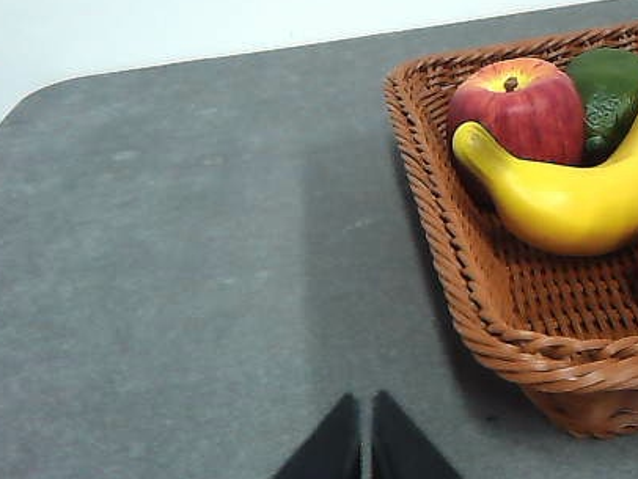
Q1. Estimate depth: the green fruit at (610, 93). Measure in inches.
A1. 14.6

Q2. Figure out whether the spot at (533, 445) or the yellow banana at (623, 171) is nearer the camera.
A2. spot at (533, 445)

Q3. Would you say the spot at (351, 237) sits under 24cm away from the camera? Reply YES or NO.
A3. NO

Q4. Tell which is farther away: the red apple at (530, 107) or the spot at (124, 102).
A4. spot at (124, 102)

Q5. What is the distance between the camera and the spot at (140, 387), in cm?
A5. 31.8

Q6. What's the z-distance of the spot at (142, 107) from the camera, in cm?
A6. 62.3

